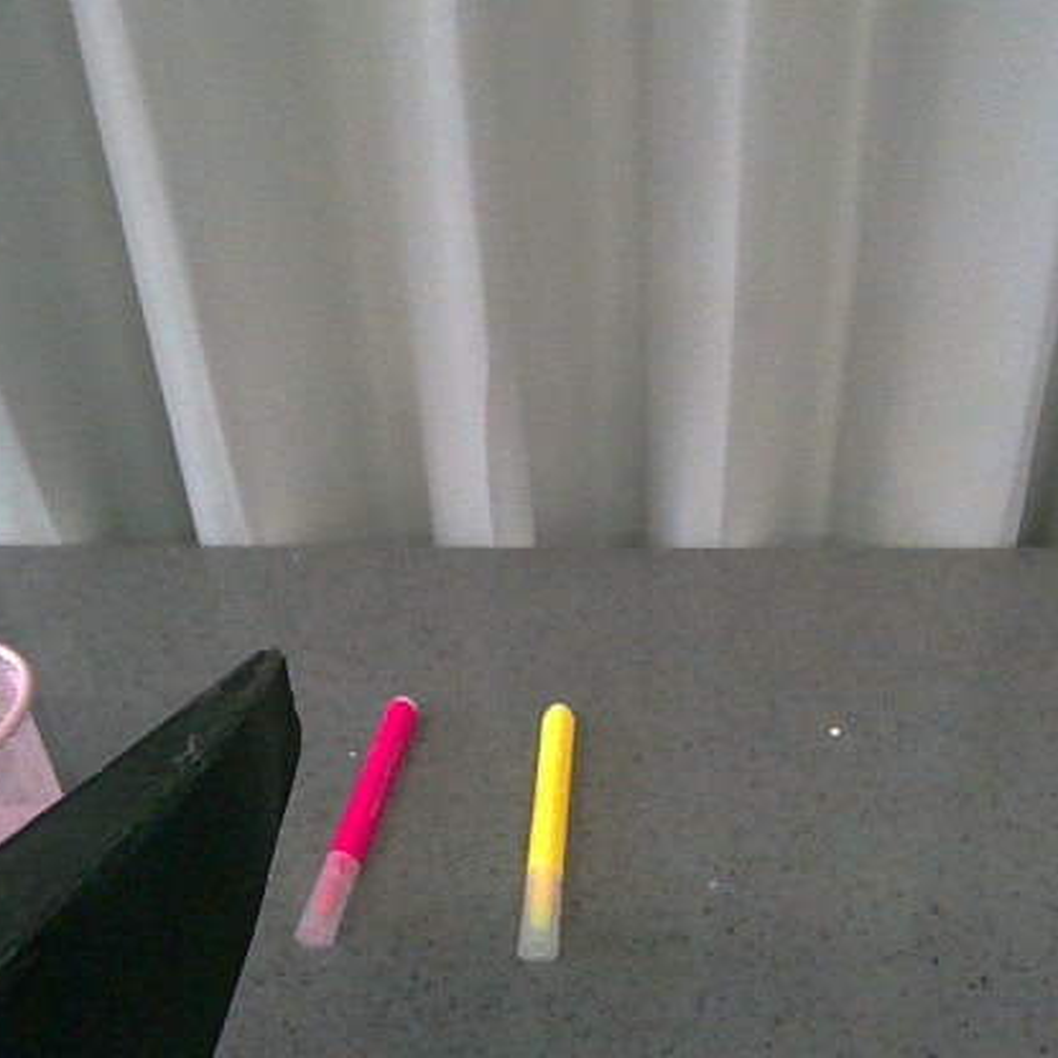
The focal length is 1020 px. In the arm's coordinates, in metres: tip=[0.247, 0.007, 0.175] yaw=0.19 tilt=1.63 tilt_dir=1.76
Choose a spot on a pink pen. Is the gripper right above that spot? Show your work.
Pink pen: pixel (363, 814)
Going straight down, the gripper lands: below the picture
Error right in the picture ≈ -0.127 m
Error up in the picture ≈ 0.250 m
Picture right, in the arm's axes = (cos(yaw), sin(yaw)) = (cos(0.19), sin(0.19)) = (0.982, 0.189)
Picture up, in the arm's axes = (-sin(yaw), cos(yaw)) = (-0.189, 0.982)
Move = error right × picture right + error up × picture up = -0.127 × (0.982, 0.189) + 0.250 × (-0.189, 0.982) = (-0.172, 0.221) m
Target = tip + move = (0.247, 0.007) + (-0.172, 0.221) = (0.075, 0.228) m
Length of the move = √((-0.172)² + 0.221²) = 0.280 m
Lined up (within 0.02 m)? 0.280 ≥ 0.02, so no
